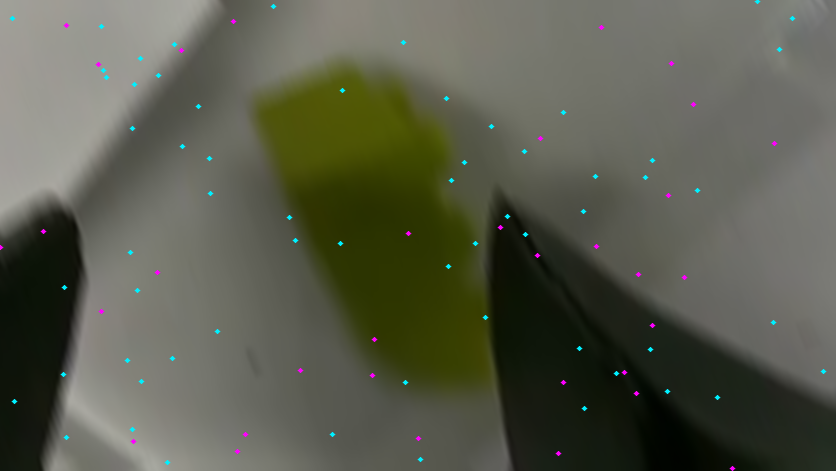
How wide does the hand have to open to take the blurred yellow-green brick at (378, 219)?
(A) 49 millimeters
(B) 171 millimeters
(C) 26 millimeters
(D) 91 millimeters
C
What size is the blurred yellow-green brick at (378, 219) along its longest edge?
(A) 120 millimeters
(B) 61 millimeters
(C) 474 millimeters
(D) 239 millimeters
B
